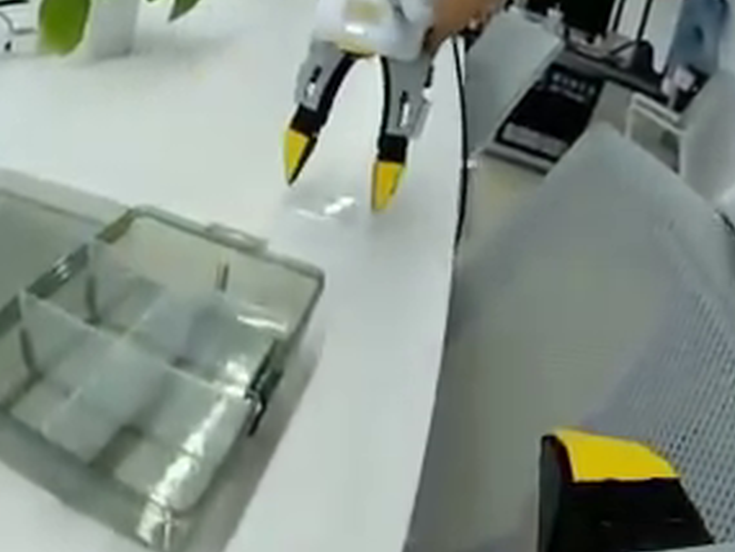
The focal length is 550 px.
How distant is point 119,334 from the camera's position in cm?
26.6

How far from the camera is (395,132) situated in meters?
0.406

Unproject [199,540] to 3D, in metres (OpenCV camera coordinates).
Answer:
(-0.061, 0.109, 0.194)

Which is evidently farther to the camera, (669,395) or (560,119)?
(560,119)

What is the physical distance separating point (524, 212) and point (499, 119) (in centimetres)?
81.4

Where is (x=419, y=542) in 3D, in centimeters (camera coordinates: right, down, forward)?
(3.1, 13.1, 24.5)

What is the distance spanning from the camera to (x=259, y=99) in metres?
0.633

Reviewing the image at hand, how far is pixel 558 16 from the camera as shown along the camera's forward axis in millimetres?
2913

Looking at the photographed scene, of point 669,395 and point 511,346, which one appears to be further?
point 511,346

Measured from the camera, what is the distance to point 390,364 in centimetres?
31.6

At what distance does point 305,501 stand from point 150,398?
88mm

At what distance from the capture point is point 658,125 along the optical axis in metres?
2.215

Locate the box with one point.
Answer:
[125,354]

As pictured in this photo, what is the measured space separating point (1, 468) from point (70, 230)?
0.509 feet

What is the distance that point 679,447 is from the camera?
0.621 feet

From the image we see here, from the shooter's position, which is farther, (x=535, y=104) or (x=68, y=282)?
(x=535, y=104)

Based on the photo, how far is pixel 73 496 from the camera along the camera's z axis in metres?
0.183

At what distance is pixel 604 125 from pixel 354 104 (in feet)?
1.405
